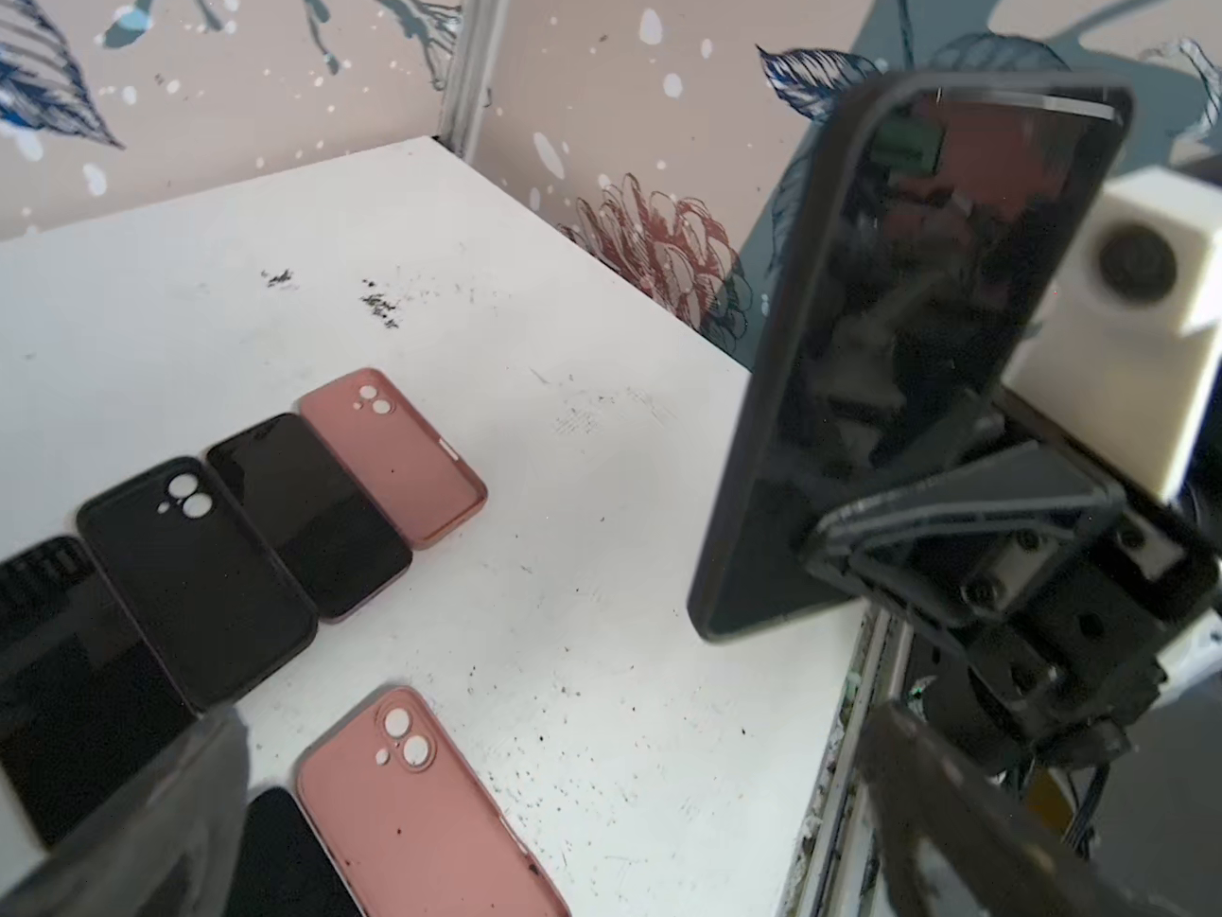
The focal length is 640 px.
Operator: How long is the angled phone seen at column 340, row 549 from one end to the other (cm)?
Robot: ~14.4 cm
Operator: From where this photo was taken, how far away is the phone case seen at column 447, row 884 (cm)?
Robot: ~32.3 cm
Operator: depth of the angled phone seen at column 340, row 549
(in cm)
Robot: ~41.9 cm
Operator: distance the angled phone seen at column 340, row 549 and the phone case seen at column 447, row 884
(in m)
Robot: ~0.185 m
